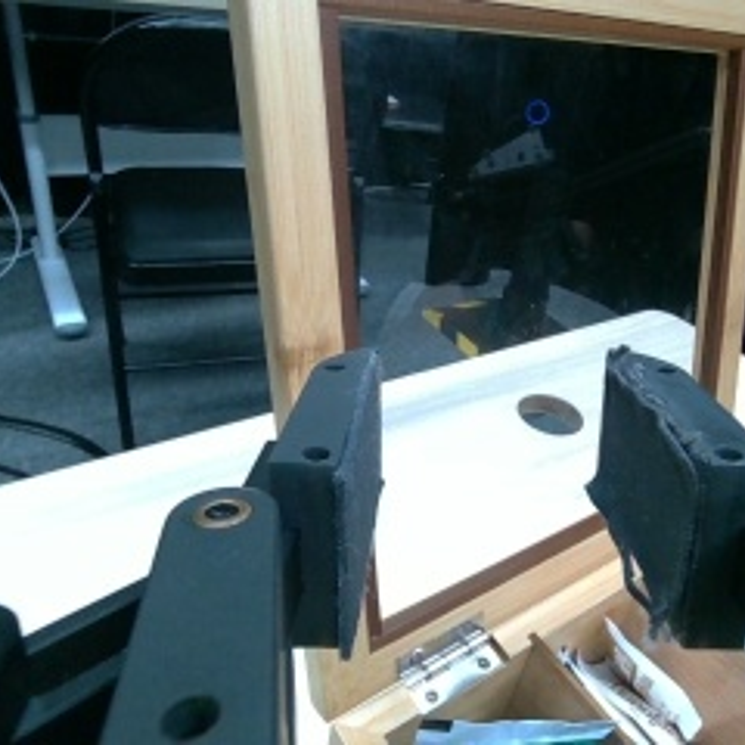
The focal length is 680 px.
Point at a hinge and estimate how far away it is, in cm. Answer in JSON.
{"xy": [457, 659], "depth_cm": 23.7}
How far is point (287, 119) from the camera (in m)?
0.16
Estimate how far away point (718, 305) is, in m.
0.30
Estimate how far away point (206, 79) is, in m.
0.97
